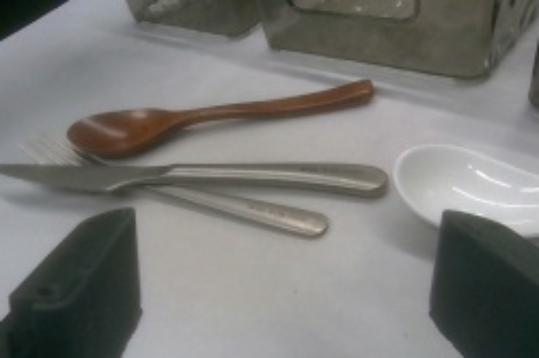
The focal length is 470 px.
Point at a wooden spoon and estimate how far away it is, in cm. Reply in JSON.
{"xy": [111, 134], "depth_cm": 27.4}
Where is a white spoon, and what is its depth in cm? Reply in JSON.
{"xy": [451, 180], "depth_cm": 18.7}
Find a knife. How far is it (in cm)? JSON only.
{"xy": [350, 180], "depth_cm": 21.3}
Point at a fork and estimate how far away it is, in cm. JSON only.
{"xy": [50, 149], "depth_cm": 31.5}
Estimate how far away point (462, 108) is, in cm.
23.1
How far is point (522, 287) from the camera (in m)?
0.073
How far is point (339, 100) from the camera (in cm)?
25.6
